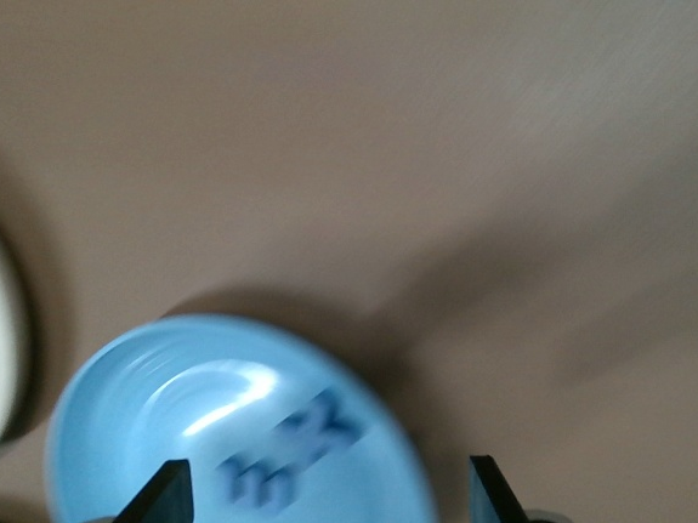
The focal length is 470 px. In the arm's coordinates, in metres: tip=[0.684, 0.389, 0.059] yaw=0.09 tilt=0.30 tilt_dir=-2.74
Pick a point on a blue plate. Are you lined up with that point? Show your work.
Blue plate: pixel (313, 494)
Going straight down, the gripper lands at: (368, 406)
Offset right in the image: about -0.028 m
Offset up in the image: about -0.050 m
Image right, in the arm's axes = (cos(yaw), sin(yaw)) = (cos(0.09), sin(0.09)) = (0.996, 0.090)
Image up, in the arm's axes = (-sin(yaw), cos(yaw)) = (-0.090, 0.996)
Move = offset right * image right + offset up * image up = -0.028 * (0.996, 0.090) + (-0.050) * (-0.090, 0.996) = (-0.023, -0.052) m
Target = tip + move = (0.684, 0.389) + (-0.023, -0.052) = (0.661, 0.337) m
Length of the move = sqrt((-0.023)^2 + (-0.052)^2) = 0.057 m
Lined up (within 0.02 m)? 0.057 >= 0.02, so no
